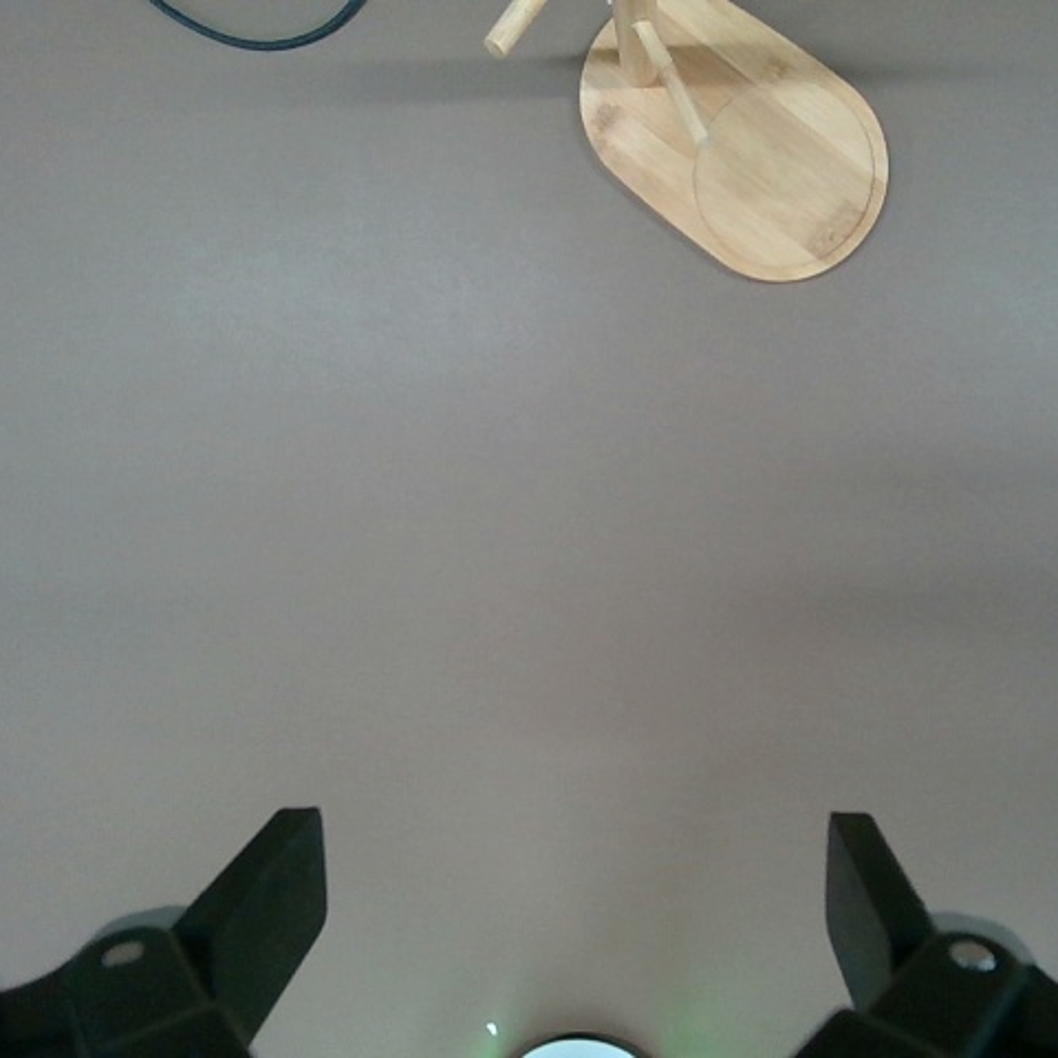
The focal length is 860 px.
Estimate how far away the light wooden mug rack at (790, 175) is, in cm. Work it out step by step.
Physical size ≈ 13.5 cm
Edge pixels: (666, 216), (795, 45)
Size in pixels = sqrt((795 - 666)^2 + (216 - 45)^2) = 214 px
Depth = focal length * physical size / size in pixels = 860 * 13.5 / 214 = 54.3 cm
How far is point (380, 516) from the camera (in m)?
0.632
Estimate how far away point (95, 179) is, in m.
0.591
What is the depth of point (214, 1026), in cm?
8.7
